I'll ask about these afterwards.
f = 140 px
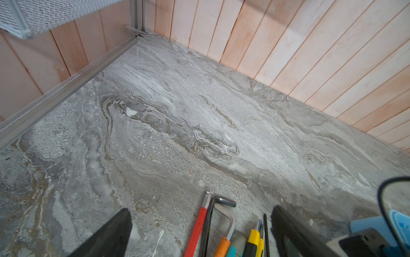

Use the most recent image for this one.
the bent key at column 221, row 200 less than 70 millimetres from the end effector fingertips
No

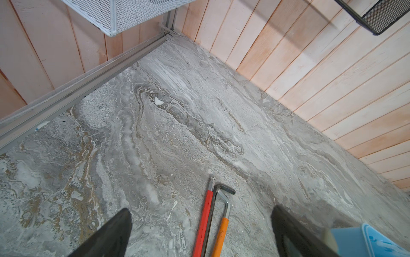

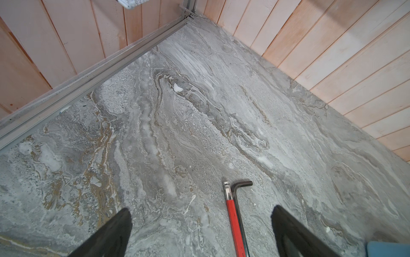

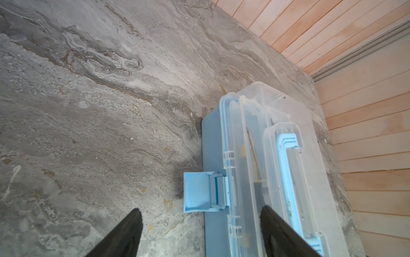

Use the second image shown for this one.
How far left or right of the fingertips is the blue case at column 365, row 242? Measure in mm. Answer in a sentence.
The left-right offset of the blue case at column 365, row 242 with respect to the end effector is 304 millimetres right.

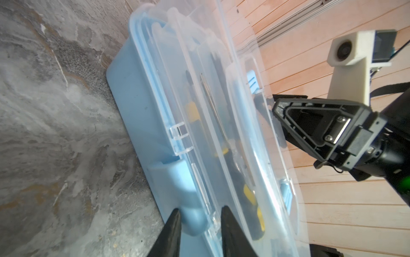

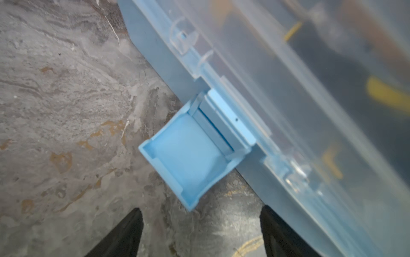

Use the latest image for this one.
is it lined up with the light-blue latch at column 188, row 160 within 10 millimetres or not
No

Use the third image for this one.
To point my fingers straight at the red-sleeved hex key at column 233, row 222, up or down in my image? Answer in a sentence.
Judging by the wrist camera, the tool tip reaches alignment with the red-sleeved hex key at column 233, row 222 by moving down.

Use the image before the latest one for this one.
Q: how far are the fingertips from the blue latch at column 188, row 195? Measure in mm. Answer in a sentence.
From the end effector fingertips to the blue latch at column 188, row 195 it is 15 millimetres.

